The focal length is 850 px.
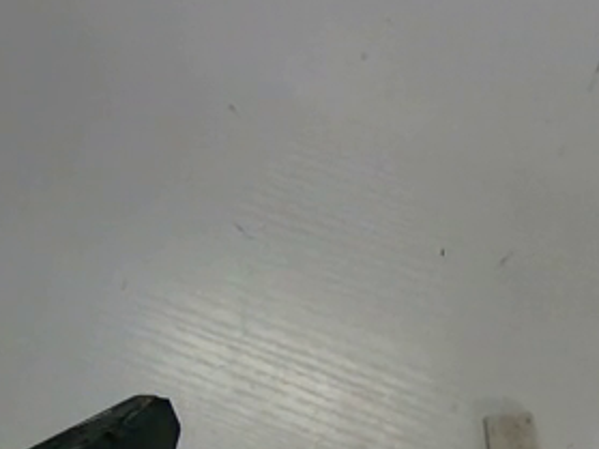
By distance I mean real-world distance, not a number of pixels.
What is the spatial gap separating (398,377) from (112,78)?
186mm

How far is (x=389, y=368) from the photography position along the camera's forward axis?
0.362 m

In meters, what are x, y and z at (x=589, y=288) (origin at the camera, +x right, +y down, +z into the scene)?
(0.130, 0.028, 0.367)

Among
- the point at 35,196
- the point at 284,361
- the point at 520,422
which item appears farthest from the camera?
the point at 35,196

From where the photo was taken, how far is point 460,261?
1.225 feet

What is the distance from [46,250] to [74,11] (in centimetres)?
11.2

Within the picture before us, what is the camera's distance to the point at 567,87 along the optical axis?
0.394 m

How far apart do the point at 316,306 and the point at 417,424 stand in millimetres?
68

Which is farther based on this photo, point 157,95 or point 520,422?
point 157,95

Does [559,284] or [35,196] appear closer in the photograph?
[559,284]

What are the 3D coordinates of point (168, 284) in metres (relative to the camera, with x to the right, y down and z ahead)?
(-0.056, 0.027, 0.378)

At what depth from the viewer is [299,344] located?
36.7cm

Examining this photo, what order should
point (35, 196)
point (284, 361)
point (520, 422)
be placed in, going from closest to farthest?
point (520, 422)
point (284, 361)
point (35, 196)

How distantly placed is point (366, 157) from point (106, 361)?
0.473ft

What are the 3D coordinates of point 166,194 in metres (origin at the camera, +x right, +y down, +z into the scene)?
(-0.057, -0.012, 0.389)

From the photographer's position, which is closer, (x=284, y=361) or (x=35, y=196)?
(x=284, y=361)

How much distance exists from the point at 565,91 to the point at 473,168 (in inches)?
2.35

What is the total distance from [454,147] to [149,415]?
0.272 meters

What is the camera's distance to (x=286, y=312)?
371 millimetres

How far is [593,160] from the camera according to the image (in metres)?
0.384

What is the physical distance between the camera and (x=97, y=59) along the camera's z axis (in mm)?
409

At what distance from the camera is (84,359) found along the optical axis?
14.59 inches

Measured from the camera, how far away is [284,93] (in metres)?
0.400
